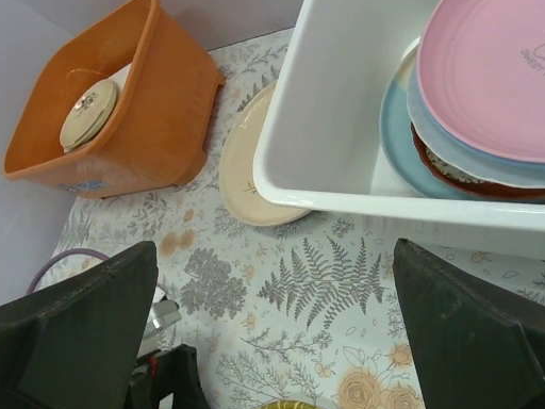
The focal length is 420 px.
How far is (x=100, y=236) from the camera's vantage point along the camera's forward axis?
77.0 centimetres

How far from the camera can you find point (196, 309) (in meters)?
0.548

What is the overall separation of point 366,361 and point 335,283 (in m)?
0.082

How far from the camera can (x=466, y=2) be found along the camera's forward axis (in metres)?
0.323

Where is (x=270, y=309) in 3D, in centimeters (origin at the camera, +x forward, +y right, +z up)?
(47.4, -0.2, -11.8)

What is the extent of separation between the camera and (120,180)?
0.655 metres

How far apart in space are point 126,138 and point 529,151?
455 millimetres

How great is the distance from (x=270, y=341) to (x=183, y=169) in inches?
11.68

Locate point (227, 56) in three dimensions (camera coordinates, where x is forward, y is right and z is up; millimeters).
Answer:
(728, -79, 258)

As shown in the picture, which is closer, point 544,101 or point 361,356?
point 544,101

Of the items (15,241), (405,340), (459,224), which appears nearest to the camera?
(459,224)

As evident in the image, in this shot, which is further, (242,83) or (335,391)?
(242,83)

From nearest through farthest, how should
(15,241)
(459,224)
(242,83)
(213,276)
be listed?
(459,224), (213,276), (242,83), (15,241)

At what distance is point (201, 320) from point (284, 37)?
43.4 cm

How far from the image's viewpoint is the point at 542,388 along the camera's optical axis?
0.065 metres

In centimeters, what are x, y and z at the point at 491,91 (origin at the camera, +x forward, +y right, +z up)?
(29.9, 16.0, 8.3)

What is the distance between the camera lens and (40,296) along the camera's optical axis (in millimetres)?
94

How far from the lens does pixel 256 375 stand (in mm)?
454

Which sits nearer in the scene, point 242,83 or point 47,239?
point 242,83

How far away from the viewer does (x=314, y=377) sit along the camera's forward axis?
1.351 feet

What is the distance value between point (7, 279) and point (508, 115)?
3.006ft

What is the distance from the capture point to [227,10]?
2.200 ft
